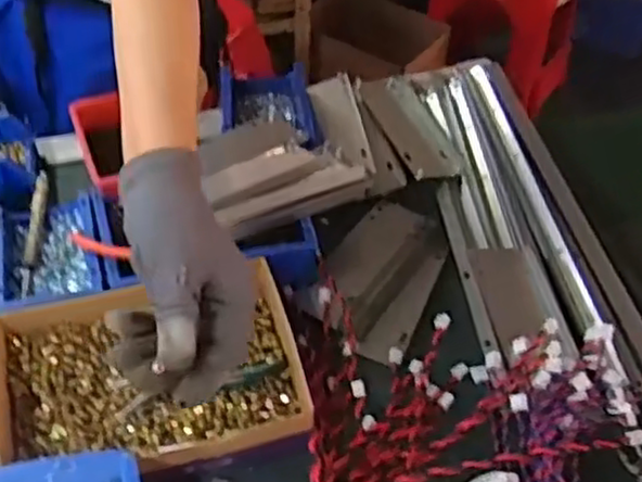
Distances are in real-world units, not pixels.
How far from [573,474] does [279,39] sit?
1.616 meters

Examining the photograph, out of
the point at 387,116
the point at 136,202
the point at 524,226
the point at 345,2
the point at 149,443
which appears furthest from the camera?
the point at 345,2

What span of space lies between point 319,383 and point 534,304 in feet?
0.720

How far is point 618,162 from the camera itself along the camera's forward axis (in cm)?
105.3

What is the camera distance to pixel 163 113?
1.656ft

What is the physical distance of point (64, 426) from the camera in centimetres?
65.9

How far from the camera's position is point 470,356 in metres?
0.735

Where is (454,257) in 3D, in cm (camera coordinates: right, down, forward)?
(13.6, 1.7, 80.1)

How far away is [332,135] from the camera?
915 millimetres

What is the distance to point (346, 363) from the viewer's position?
2.366ft

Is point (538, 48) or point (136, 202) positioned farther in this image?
point (538, 48)

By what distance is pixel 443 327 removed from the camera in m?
0.732

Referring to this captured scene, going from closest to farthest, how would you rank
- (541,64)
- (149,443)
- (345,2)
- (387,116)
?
(149,443) → (387,116) → (345,2) → (541,64)

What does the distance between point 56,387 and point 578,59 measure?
85.60 inches

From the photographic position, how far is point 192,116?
50.9cm

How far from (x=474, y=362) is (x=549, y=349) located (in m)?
0.069

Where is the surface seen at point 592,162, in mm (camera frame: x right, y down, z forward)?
(368, -107, 1090)

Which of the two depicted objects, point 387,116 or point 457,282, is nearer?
point 457,282

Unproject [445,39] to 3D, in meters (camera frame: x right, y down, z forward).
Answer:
(0.323, -0.530, 2.063)

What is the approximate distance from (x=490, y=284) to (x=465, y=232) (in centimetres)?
7.6

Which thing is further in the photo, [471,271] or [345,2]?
[345,2]

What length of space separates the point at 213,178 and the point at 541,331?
0.338m

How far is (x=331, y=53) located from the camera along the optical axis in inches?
80.23
